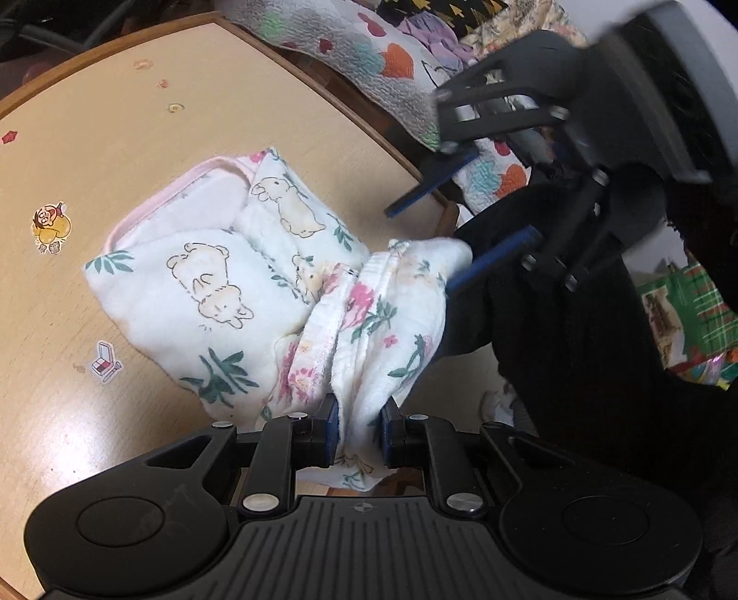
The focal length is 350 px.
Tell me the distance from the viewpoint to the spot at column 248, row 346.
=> It's about 0.168m away.
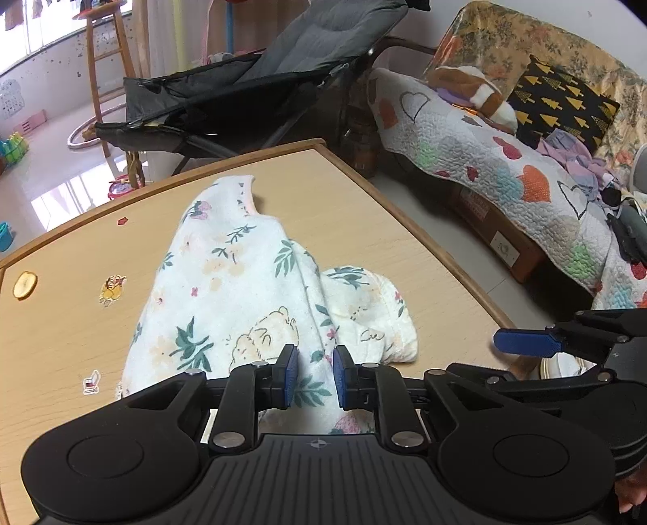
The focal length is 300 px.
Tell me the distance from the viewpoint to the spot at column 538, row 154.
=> It's about 0.695m away.
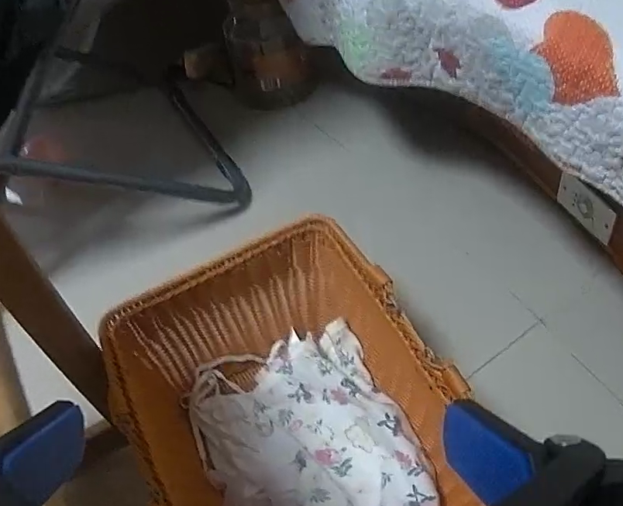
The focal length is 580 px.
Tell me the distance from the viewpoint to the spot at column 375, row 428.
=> It's about 0.607m away.
